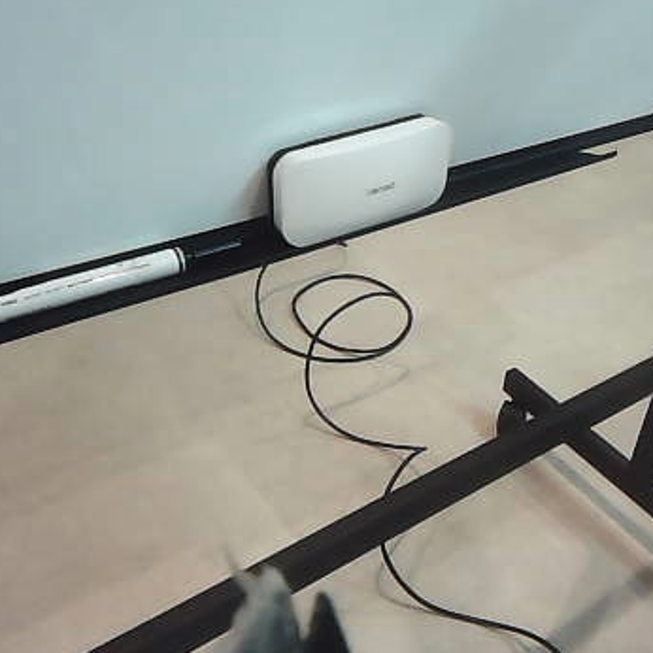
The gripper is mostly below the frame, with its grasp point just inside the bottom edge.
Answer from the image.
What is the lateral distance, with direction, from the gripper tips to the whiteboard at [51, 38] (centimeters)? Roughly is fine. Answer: For the whiteboard at [51, 38]: 15 centimeters left.
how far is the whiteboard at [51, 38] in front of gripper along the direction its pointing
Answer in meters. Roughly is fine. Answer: That'd be 0.35 meters.
